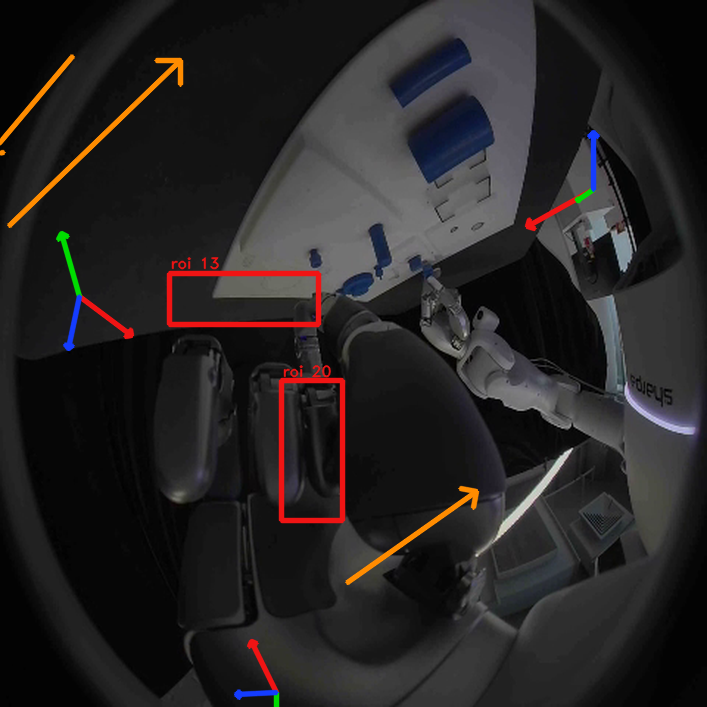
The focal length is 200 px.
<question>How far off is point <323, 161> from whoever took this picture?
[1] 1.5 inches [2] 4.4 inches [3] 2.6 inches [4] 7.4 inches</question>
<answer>2</answer>
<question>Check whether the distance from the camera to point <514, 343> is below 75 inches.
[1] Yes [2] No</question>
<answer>1</answer>
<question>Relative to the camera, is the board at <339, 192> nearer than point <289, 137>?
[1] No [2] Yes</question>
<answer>1</answer>
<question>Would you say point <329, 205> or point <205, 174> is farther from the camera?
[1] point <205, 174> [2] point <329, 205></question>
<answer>2</answer>
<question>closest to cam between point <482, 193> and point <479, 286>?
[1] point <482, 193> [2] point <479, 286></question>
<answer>1</answer>
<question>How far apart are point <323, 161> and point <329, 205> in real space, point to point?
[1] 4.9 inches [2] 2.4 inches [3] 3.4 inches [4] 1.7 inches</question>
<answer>4</answer>
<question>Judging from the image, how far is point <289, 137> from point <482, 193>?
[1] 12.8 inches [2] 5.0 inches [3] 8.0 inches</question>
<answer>3</answer>
